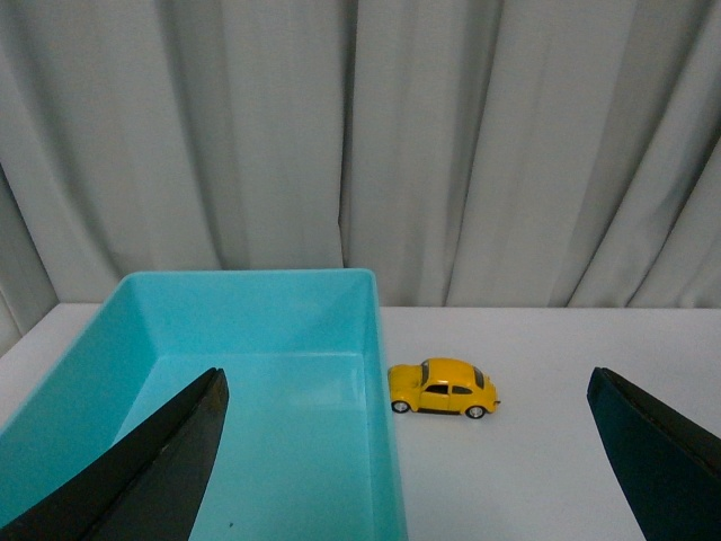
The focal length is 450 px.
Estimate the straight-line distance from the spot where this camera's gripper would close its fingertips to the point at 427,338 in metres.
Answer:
0.42

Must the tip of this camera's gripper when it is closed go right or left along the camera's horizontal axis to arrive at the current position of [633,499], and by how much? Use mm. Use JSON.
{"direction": "right", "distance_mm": 45}

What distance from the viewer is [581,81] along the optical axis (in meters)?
0.41

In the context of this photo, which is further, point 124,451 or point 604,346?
point 604,346

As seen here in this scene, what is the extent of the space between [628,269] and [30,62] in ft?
2.18

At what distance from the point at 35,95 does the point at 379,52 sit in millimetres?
325

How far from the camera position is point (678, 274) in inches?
21.07

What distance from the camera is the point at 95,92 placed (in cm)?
42.7

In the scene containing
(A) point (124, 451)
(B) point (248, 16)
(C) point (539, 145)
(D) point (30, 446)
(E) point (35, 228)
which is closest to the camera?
(A) point (124, 451)

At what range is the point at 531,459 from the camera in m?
0.38

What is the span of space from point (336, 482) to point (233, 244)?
0.29 meters

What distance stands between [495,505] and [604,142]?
36.4 centimetres

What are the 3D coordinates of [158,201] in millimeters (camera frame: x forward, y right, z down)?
(472, -213, -80)

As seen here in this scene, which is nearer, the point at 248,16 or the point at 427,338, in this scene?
the point at 248,16

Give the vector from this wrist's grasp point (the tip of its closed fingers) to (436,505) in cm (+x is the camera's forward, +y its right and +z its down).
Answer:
(24.5, 5.0, 15.6)

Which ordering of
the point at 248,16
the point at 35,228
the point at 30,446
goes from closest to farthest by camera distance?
1. the point at 30,446
2. the point at 248,16
3. the point at 35,228

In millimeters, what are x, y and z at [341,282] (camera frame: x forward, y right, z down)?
(445, -18, 5)

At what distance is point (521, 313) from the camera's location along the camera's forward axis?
0.56 meters

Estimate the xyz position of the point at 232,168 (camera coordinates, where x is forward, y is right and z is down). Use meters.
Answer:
(0.469, -0.133, -0.113)

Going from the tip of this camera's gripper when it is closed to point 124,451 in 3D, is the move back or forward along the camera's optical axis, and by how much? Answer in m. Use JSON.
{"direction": "back", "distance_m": 0.030}

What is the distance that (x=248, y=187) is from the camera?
0.47m

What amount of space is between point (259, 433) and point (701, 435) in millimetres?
369

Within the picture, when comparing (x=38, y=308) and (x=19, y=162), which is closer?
(x=19, y=162)

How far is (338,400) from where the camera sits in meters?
0.43

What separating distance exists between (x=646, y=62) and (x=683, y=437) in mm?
464

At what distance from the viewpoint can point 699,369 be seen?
48.1 centimetres

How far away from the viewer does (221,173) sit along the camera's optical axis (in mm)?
475
